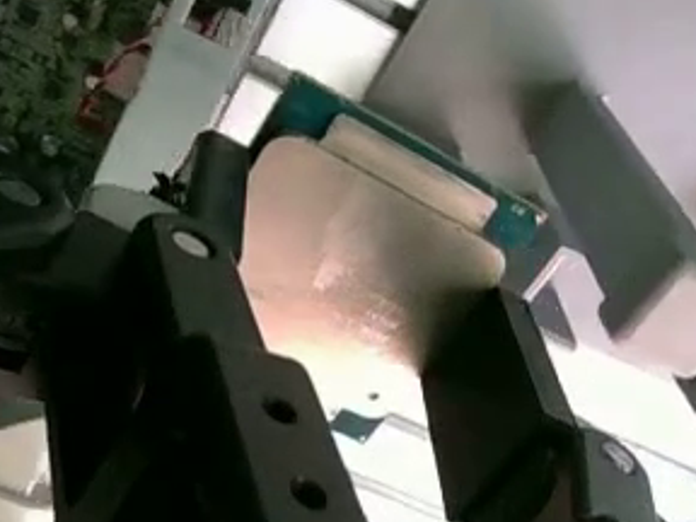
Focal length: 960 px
Depth check: which is nearer the camera, the surface at <228, 489> or the cpu at <361, 230>?

The closer one is the surface at <228, 489>.

The surface at <528, 143> is less than 20 centimeters from camera, true? (yes/no)

no

Is the camera closer to the surface at <518, 78> than to the surface at <397, 317>? (yes/no)

no

